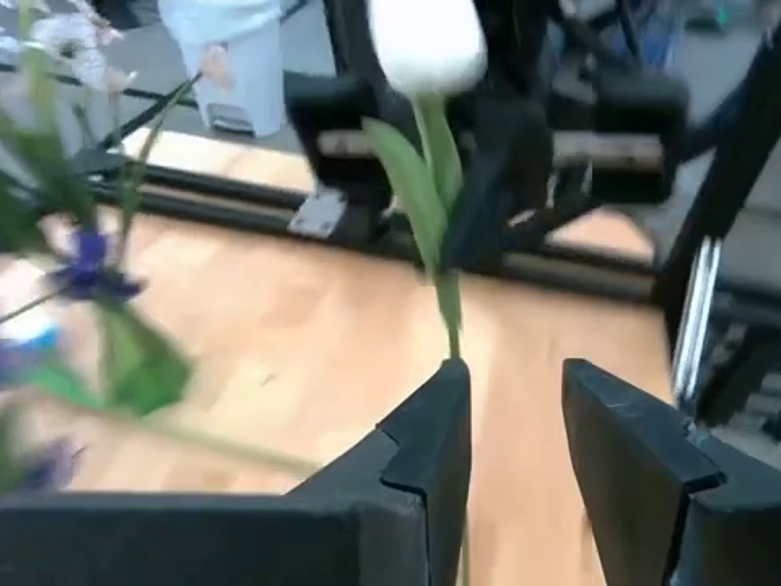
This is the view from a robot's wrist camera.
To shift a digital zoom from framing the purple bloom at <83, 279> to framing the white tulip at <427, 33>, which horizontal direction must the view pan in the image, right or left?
right

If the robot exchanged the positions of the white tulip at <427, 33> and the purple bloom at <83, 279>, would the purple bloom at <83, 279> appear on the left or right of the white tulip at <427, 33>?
right

